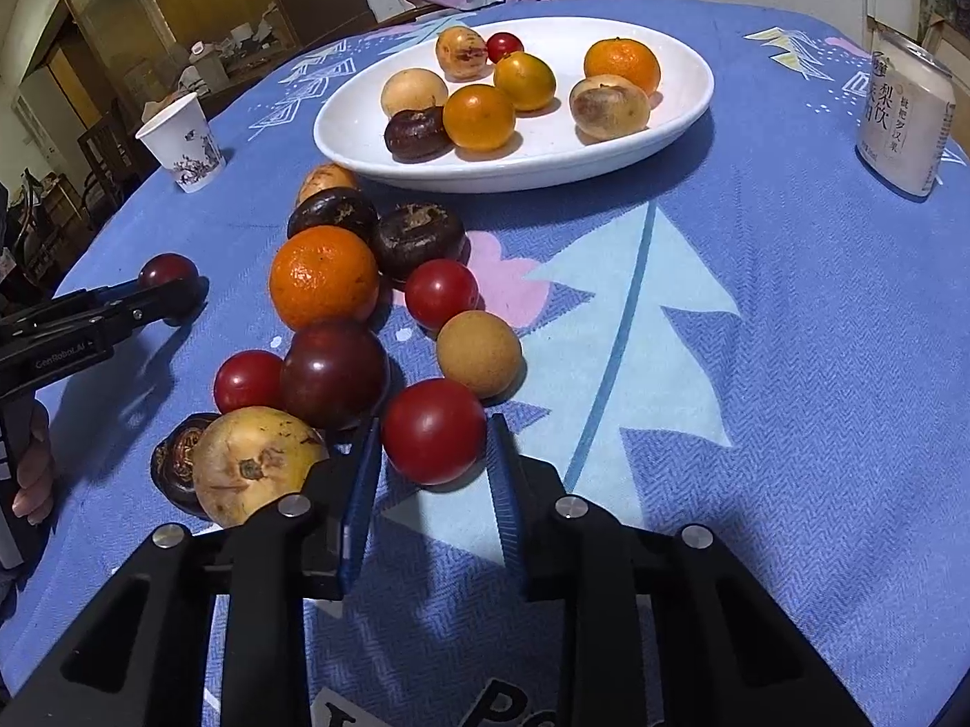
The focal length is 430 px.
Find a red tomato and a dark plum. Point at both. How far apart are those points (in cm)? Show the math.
Red tomato: pixel (432, 446), depth ≈ 11.3 cm
Dark plum: pixel (333, 373), depth ≈ 12.8 cm
Difference in the image plane ≈ 3.6 cm
Depth difference = 12.8 - 11.3 = 1.5 cm
Total distance = sqrt(difference in the image plane^2 + depth difference^2) = sqrt(3.6^2 + 1.5^2) = 3.9 cm
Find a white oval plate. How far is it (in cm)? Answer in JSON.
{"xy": [673, 125], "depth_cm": 15.0}
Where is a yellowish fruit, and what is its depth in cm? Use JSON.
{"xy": [256, 463], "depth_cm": 11.0}
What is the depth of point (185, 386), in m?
0.19
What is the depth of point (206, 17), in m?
1.23
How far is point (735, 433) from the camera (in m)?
0.11
